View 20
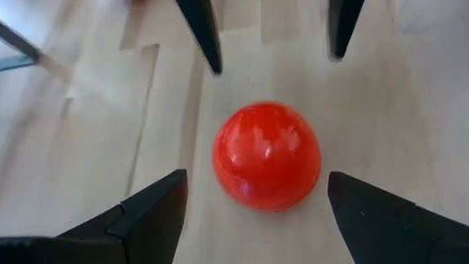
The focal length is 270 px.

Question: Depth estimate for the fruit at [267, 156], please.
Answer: 12.0 centimeters, roughly.

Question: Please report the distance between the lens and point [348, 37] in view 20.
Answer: Roughly 12.3 centimeters from the viewpoint.

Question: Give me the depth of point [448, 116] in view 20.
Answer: 14.4 centimeters or so.

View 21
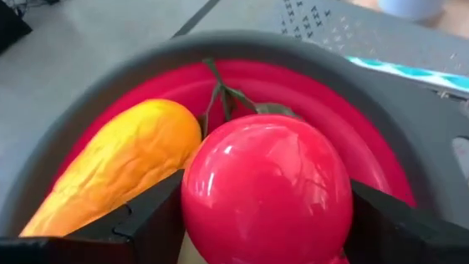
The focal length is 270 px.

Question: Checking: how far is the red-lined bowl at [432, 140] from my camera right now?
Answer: Roughly 11.0 centimeters from the viewpoint.

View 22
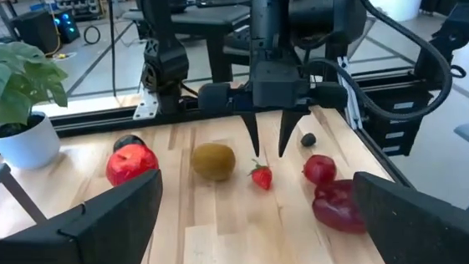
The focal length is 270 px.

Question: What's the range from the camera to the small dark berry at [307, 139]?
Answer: The depth is 49.3 centimeters.

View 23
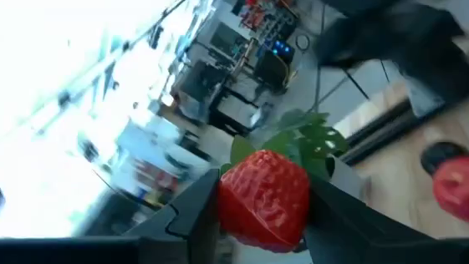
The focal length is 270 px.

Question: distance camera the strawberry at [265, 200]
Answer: About 8.9 centimeters from the camera.

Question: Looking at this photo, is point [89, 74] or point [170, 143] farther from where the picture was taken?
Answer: Point [170, 143] is further away.

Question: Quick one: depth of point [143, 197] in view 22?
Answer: I'd estimate 8.8 centimeters.

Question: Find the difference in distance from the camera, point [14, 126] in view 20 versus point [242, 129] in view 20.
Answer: The gap is 11.4 centimeters.

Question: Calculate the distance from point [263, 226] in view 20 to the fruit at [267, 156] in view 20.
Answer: They're about 4.9 centimeters apart.

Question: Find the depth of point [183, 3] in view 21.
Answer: Maybe 193.0 centimeters.

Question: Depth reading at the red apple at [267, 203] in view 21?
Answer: 7.1 centimeters.

